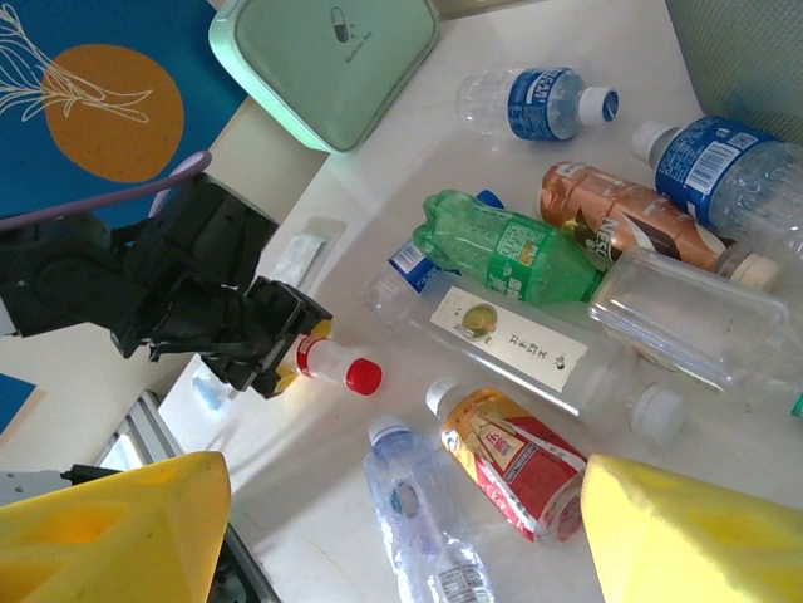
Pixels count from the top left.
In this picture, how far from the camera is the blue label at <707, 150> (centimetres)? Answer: Around 30.9 cm
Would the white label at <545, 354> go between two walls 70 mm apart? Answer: Yes
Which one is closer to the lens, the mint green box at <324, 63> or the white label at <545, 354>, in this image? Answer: The white label
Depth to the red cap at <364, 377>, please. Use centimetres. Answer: Around 43.1 cm
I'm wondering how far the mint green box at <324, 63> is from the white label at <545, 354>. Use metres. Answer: Around 0.493 m
